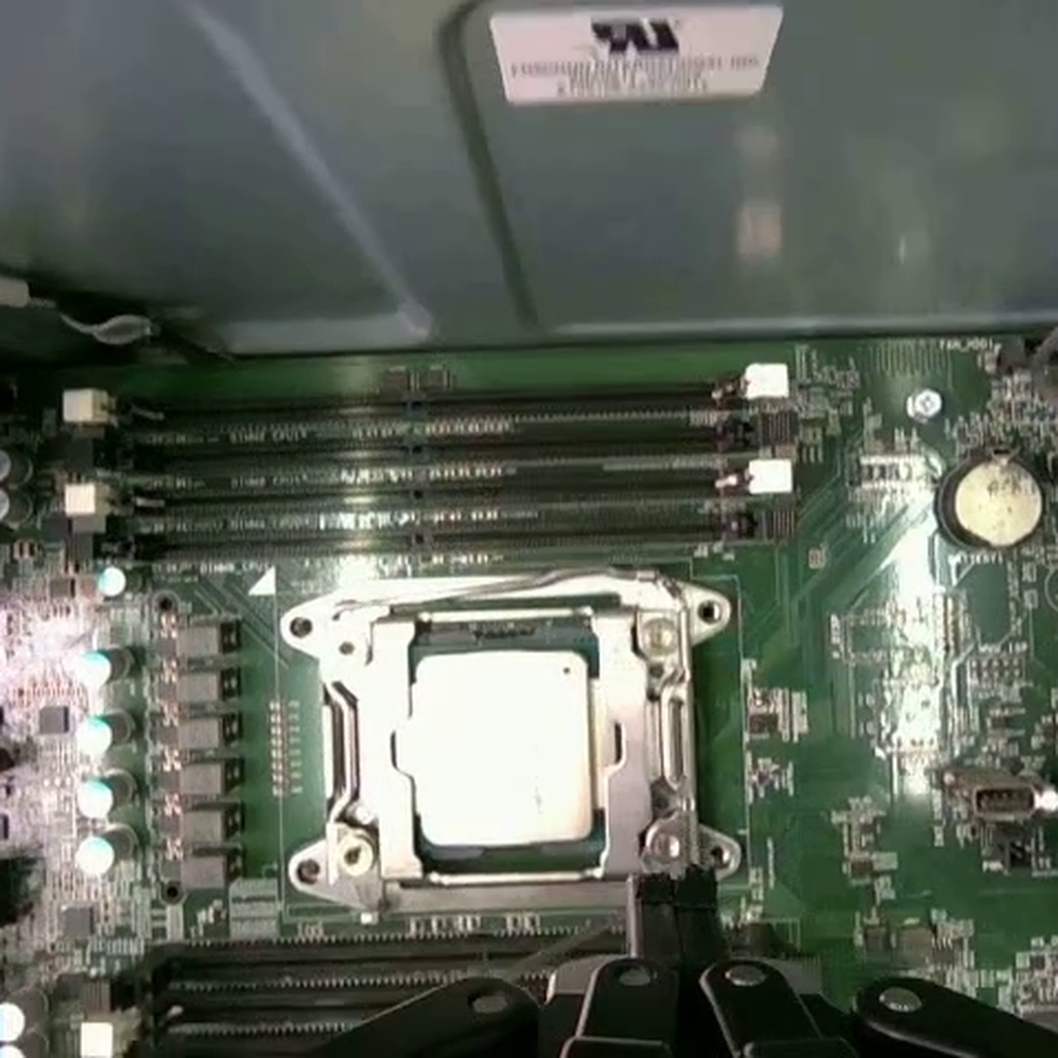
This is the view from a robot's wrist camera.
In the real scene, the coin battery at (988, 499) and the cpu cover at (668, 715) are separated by 9 centimeters, point to point.
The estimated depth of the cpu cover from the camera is 19 centimeters.
